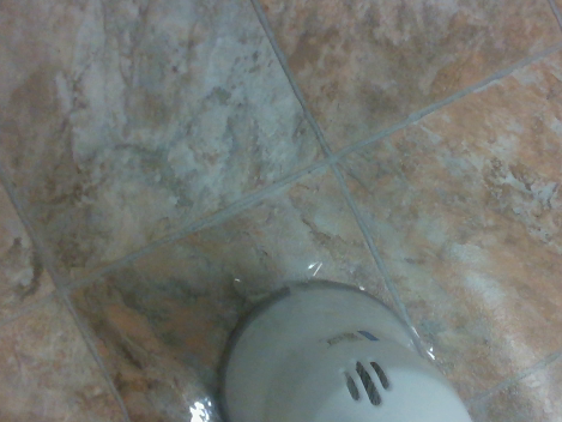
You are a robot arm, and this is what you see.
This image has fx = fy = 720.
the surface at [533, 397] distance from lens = 51.9 cm.
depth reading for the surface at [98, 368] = 48.6 cm.
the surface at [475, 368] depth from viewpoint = 51.5 cm.
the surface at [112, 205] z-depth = 48.7 cm.
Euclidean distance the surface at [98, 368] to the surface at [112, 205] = 10.8 cm.
